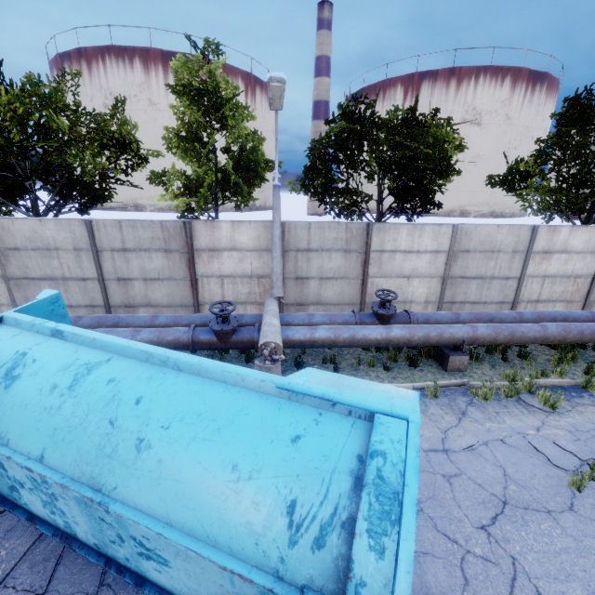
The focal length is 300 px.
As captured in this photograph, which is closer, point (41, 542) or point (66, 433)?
point (66, 433)

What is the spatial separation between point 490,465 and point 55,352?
7.11 meters

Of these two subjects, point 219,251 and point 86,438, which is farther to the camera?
point 219,251

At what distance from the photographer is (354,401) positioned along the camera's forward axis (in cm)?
266

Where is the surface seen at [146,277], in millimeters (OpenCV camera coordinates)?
(-4923, -651, 9695)

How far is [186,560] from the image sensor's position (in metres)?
2.56

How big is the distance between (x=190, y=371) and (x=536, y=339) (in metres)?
9.11

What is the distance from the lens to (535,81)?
64562 millimetres

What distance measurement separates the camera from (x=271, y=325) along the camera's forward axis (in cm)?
679

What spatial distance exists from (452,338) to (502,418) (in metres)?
2.11

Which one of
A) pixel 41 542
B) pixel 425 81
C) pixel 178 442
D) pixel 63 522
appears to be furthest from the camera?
pixel 425 81

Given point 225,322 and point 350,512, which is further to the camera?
point 225,322

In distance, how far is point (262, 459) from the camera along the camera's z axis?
7.96 feet

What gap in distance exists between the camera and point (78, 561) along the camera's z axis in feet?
12.6

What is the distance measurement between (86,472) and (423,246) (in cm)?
1020

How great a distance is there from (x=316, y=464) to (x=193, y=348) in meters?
5.71

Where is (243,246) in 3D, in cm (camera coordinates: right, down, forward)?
(-177, -165, 968)

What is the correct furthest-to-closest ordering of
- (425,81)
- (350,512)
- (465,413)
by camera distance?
(425,81), (465,413), (350,512)

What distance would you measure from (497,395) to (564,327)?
3.04m

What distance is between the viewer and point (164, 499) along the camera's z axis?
8.11 feet

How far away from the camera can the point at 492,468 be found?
5.34 m

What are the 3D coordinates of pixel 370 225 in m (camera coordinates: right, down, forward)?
(2.39, -2.36, 9.73)

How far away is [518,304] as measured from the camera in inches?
439
